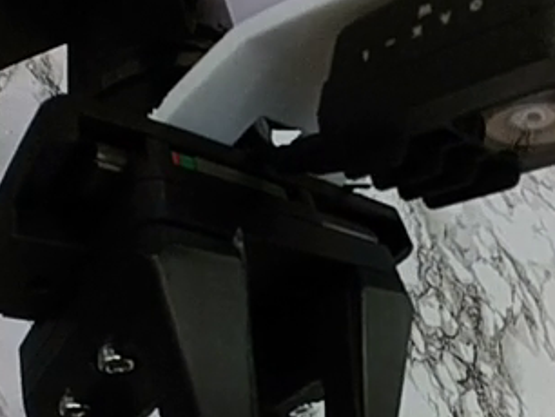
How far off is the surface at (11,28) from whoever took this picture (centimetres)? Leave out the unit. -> 19.4
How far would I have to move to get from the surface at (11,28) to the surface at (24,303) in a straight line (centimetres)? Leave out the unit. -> 11.3
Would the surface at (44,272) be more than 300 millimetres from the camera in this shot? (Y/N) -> N
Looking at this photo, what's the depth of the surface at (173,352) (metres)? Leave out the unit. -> 0.098
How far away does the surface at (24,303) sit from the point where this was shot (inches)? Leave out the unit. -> 4.9
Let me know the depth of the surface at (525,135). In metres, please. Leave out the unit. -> 0.093
